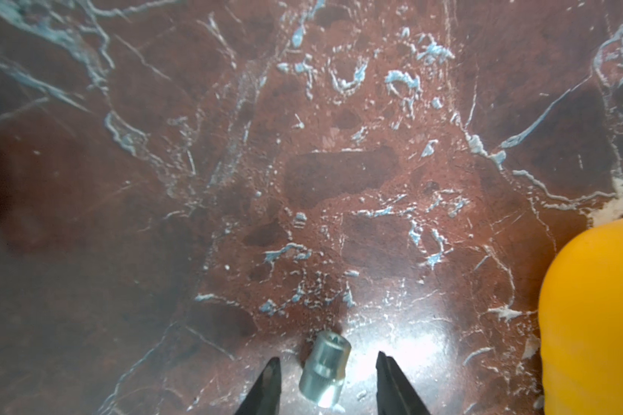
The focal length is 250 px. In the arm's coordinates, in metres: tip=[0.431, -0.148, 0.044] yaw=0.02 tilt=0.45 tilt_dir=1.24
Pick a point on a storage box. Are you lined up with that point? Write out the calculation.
Storage box: pixel (615, 313)
Spot straight below the gripper: (326, 351)
Gap right in the image ≈ 0.101 m
Gap up in the image ≈ 0.020 m
Image right, in the arm's axes = (cos(yaw), sin(yaw)) = (cos(0.02), sin(0.02)) = (1.000, 0.020)
Image up, in the arm's axes = (-sin(yaw), cos(yaw)) = (-0.020, 1.000)
Move = gap right × image right + gap up × image up = 0.101 × (1.000, 0.020) + 0.020 × (-0.020, 1.000) = (0.101, 0.022) m
New position = tip + move = (0.431, -0.148) + (0.101, 0.022) = (0.532, -0.126) m
Length of the move = √(0.101² + 0.022²) = 0.103 m
Lined up (within 0.02 m)? 0.103 ≥ 0.02, so no
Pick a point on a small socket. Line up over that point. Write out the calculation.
Small socket: pixel (325, 369)
Spot straight below the gripper: (326, 351)
Gap right in the image ≈ 0.000 m
Gap up in the image ≈ -0.006 m
Image right, in the arm's axes = (cos(yaw), sin(yaw)) = (cos(0.02), sin(0.02)) = (1.000, 0.020)
Image up, in the arm's axes = (-sin(yaw), cos(yaw)) = (-0.020, 1.000)
Move = gap right × image right + gap up × image up = 0.000 × (1.000, 0.020) + (-0.006) × (-0.020, 1.000) = (0.000, -0.006) m
New position = tip + move = (0.431, -0.148) + (0.000, -0.006) = (0.431, -0.154) m
Length of the move = √(0.000² + (-0.006)²) = 0.006 m
Lined up before moving (within 0.02 m)? 0.006 < 0.02, so yes
